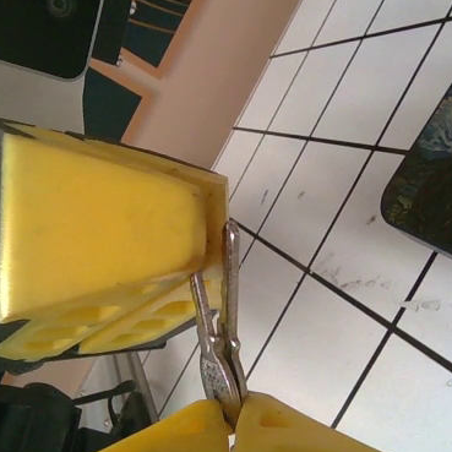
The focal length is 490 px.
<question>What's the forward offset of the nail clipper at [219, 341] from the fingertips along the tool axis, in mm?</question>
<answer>9</answer>
